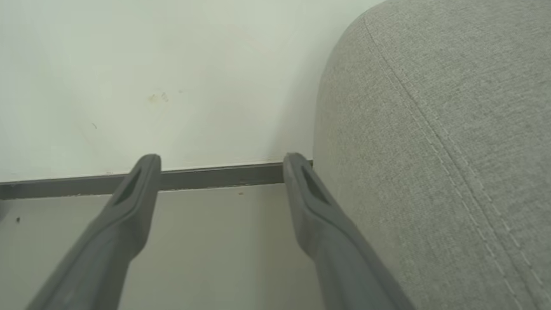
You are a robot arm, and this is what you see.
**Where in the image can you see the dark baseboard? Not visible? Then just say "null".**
(208, 178)

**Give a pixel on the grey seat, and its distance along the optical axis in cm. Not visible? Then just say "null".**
(494, 125), 14.7 cm

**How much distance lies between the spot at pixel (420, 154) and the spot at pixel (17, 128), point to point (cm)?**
59.6 cm

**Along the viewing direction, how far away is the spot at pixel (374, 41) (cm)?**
I'd say 24.7 cm.

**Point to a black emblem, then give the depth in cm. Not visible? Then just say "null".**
null

